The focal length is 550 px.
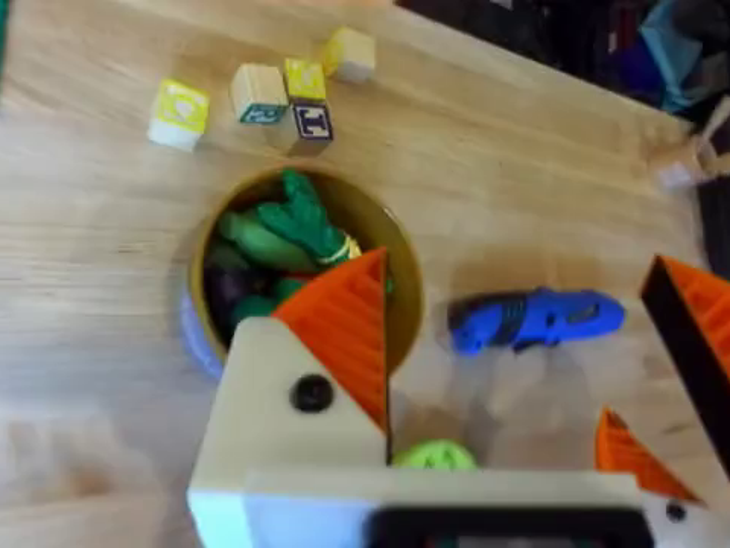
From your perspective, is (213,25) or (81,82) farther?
(213,25)

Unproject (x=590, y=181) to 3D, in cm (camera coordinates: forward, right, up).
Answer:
(68.0, 28.1, 11.4)

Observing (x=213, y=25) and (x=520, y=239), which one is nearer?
(x=213, y=25)

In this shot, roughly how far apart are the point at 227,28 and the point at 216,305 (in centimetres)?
26.5

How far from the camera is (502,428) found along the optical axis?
1.597 feet

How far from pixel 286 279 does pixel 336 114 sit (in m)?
0.218

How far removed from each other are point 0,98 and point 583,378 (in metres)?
0.543

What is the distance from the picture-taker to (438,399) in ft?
1.518

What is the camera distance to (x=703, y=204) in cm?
78.9

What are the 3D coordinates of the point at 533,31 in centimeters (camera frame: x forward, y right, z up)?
(206.3, 63.0, 90.8)

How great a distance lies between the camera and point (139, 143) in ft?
1.298

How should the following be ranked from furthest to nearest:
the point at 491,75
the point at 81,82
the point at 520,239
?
the point at 491,75, the point at 520,239, the point at 81,82

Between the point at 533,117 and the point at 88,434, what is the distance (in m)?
0.564

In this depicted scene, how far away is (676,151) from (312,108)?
1.870ft

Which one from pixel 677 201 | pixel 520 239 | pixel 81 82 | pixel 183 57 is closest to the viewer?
pixel 81 82

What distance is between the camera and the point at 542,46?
206.4 cm

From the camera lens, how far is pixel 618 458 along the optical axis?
1.090ft

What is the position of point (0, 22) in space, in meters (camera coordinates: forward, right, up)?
(0.366, -0.235, 0.162)

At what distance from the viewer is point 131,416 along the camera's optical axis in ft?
1.127

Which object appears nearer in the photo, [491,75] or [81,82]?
[81,82]

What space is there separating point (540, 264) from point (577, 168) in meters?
0.167

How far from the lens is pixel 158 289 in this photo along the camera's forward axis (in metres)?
0.374

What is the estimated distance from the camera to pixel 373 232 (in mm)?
375
